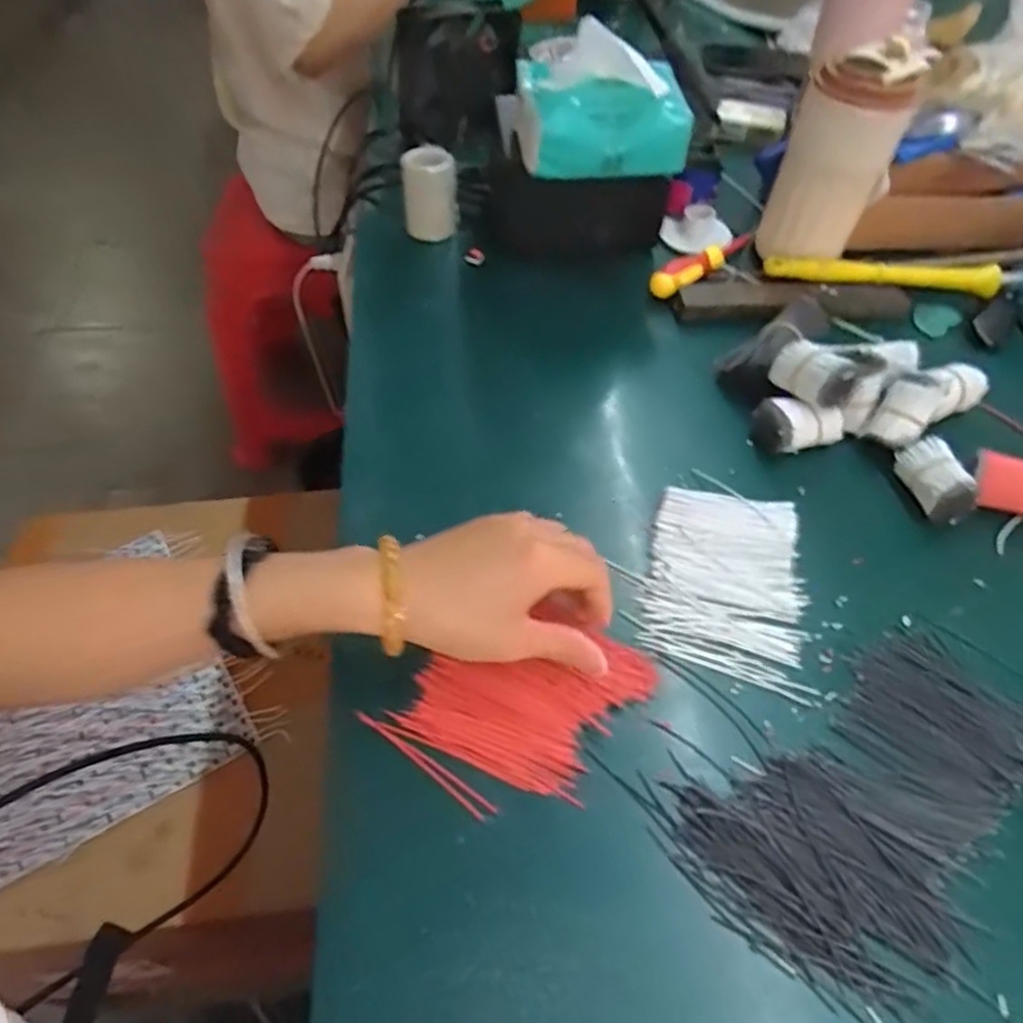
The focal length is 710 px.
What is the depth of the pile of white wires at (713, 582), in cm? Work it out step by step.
Edges: (667, 487), (810, 704)
Physical size ≈ 15.4 cm
Size in the image = √((810 − 667)² + (704 − 487)²) = 260 px
Depth = focal length × physical size / size in the image = 710 × 15.4 / 260 = 42.1 cm
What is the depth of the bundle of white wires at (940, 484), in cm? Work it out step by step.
Edges: (911, 444), (964, 516)
Physical size ≈ 5.8 cm
Size in the image = √((964 − 911)² + (516 − 444)²) = 89 px
Depth = focal length × physical size / size in the image = 710 × 5.8 / 89 = 46.3 cm
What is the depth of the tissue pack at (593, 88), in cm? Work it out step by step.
Edges: (514, 120), (693, 120)
Physical size ≈ 13.6 cm
Size in the image = 693 − 514 = 179 px
Depth = focal length × physical size / size in the image = 710 × 13.6 / 179 = 53.9 cm
